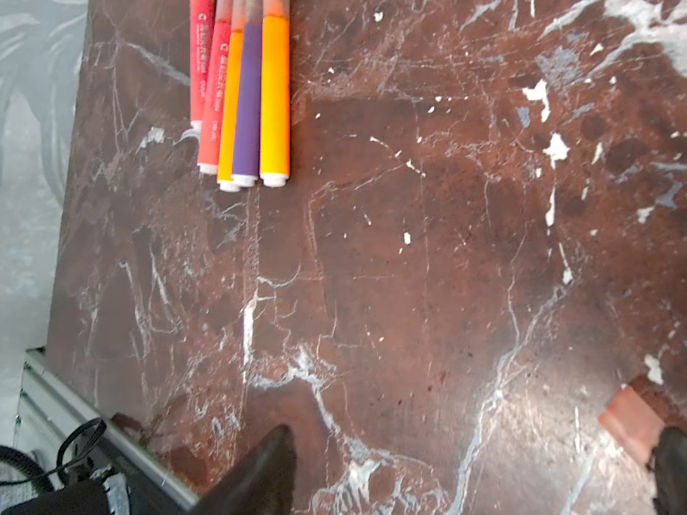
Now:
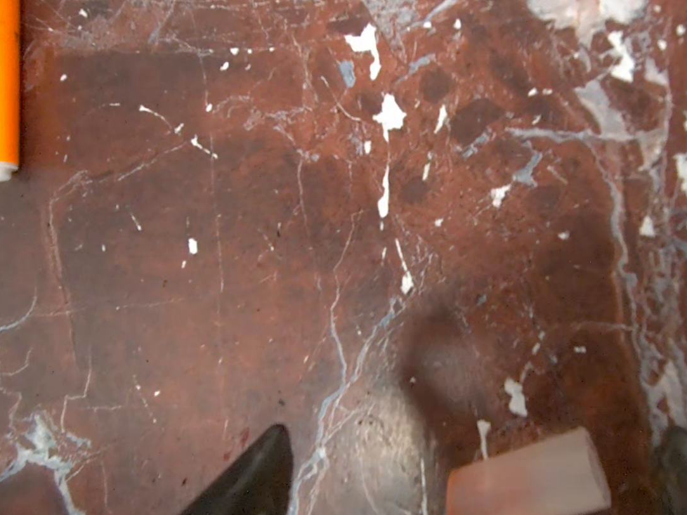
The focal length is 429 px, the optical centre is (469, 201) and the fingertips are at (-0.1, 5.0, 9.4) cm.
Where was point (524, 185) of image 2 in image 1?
[665, 207]
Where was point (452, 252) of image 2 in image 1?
[604, 255]
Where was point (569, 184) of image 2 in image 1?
out of view
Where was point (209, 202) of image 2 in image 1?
[419, 207]
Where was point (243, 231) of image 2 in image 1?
[444, 229]
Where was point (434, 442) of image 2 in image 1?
[586, 395]
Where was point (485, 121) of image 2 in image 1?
[634, 156]
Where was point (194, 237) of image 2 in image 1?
[408, 232]
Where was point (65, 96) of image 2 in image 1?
[319, 129]
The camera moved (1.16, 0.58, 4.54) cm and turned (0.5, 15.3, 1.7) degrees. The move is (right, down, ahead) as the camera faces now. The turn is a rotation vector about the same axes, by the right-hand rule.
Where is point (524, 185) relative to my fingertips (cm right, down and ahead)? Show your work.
In image 1: (665, 207)
Lens distortion: small
Corrected for the turn = (665, 207) rotated by (-0.5, -15.3, -1.7) degrees = (539, 206)
Disparity in y = 206 - 185 = 21 px
Pixels from centre = 206 - 201 = 5 px
Depth = (focal length · move down - pixels from centre · move ahead) / disparity = (429 · 0.58 - 5 · 4.54) / 21 = (248.82 - 22.7) / 21 = 226.12 / 21 = 10.8 cm
Right of the camera = (x - centre x) · depth / focal length = (524 - 469) · 10.8 / 429 = 1.4 cm
Down from the camera = (y - centre y) · depth / focal length = (185 - 201) · 10.8 / 429 = -0.4 cm
Offset = (right, down, depth) - fingertips = (1.4, -0.4, 10.8) - (-0.1, 5.0, 9.4) = (1.5, -5.4, 1.4) cm
Between the fingers? no
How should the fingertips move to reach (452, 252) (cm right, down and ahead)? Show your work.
In image 1: (604, 255)
Lens distortion: small
Corrected for the turn = (604, 255) rotated by (-0.5, -15.3, -1.7) degrees = (487, 254)
Disparity in x = 487 - 452 = 35 px
Pixels from centre = 487 - 469 = 18 px
Depth = (focal length · move right - pixels from centre · move ahead) / disparity = (429 · 1.16 - 18 · 4.54) / 35 = (497.64 - 81.72) / 35 = 415.92 / 35 = 11.9 cm
Right of the camera = (x - centre x) · depth / focal length = (452 - 469) · 11.9 / 429 = -0.5 cm
Down from the camera = (y - centre y) · depth / focal length = (252 - 201) · 11.9 / 429 = 1.4 cm
Offset = (right, down, depth) - fingertips = (-0.5, 1.4, 11.9) - (-0.1, 5.0, 9.4) = (-0.4, -3.6, 2.5) cm
Between the fingers? no
